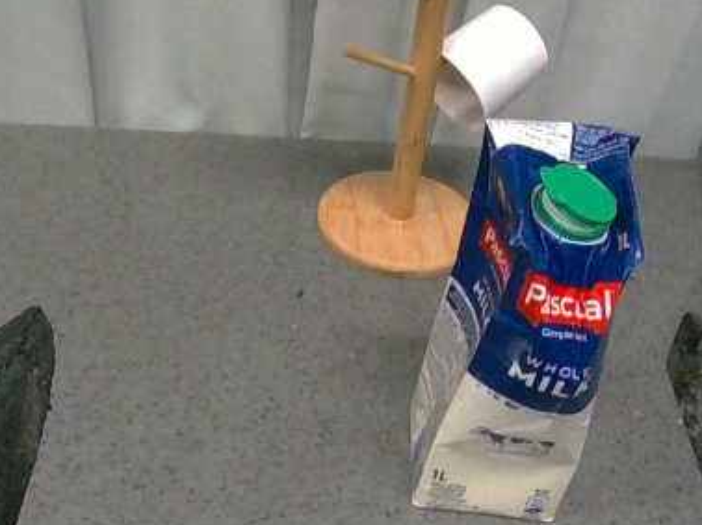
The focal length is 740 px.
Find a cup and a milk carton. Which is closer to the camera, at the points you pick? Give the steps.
Cup: at (496, 52), depth ≈ 51.0 cm
Milk carton: at (550, 251), depth ≈ 29.0 cm
Comparison: 29.0 < 51.0
Answer: milk carton
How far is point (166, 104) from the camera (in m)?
0.695
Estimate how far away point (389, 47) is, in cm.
64.8
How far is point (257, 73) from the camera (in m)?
0.670
